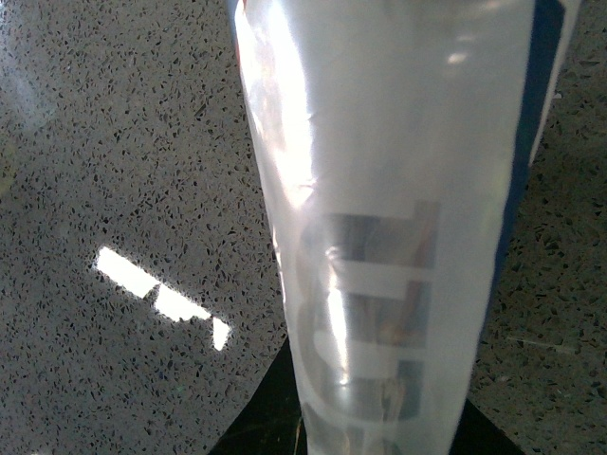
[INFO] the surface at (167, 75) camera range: 17.1 centimetres
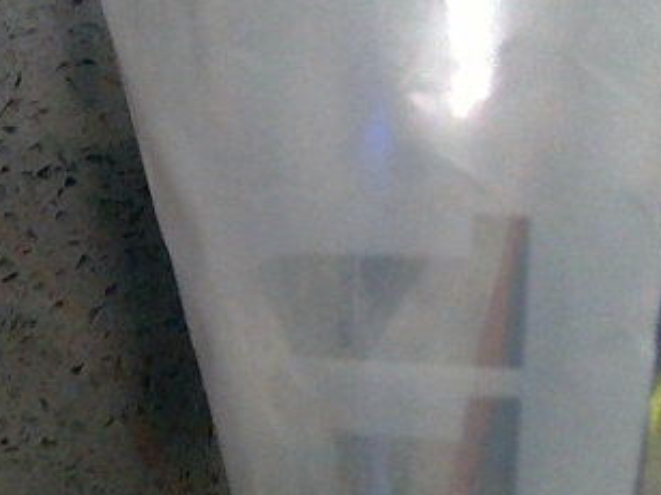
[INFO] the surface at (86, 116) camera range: 12.0 centimetres
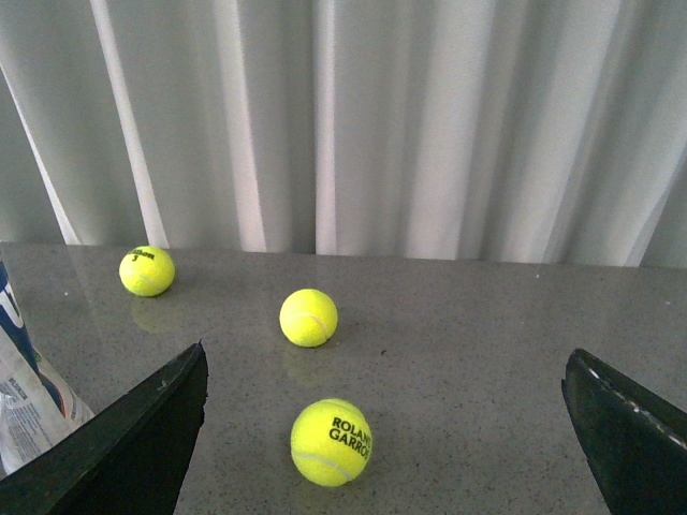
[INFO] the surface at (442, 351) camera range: 52.0 centimetres
